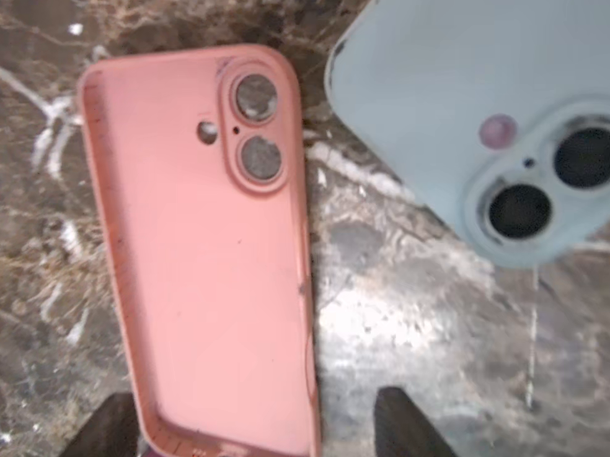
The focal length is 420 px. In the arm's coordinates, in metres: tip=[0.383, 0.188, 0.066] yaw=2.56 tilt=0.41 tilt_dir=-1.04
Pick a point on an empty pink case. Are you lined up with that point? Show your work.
Empty pink case: at (208, 257)
Where the gripper would land: (303, 299)
Error right in the picture ≈ -0.035 m
Error up in the picture ≈ 0.007 m
Picture right, in the arm's axes = (cos(yaw), sin(yaw)) = (cos(2.56), sin(2.56)) = (-0.836, 0.549)
Picture up, in the arm's axes = (-sin(yaw), cos(yaw)) = (-0.549, -0.836)
Move = error right · picture right + error up · picture up = -0.035 · (-0.836, 0.549) + 0.007 · (-0.549, -0.836) = (0.025, -0.025) m
New position = tip + move = (0.383, 0.188) + (0.025, -0.025) = (0.408, 0.163) m
Distance to move = √(0.025² + (-0.025)²) = 0.035 m
Lined up (within 0.02 m)? 0.035 ≥ 0.02, so no
